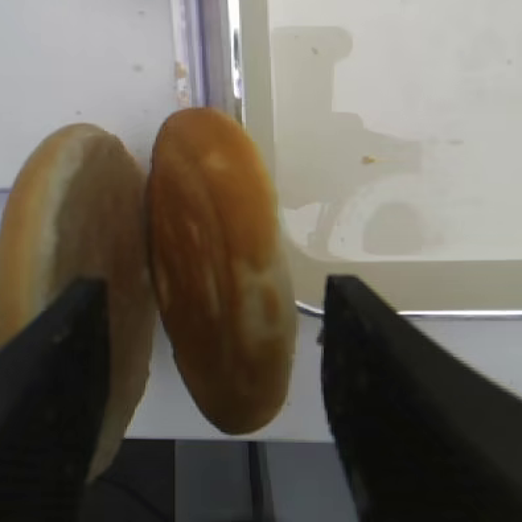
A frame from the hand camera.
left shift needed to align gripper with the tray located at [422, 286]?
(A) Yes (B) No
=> B
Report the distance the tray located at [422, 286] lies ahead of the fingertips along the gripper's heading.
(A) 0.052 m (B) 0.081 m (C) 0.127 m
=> B
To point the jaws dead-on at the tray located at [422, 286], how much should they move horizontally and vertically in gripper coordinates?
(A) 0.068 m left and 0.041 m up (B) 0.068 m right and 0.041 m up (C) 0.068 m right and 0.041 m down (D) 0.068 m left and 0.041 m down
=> C
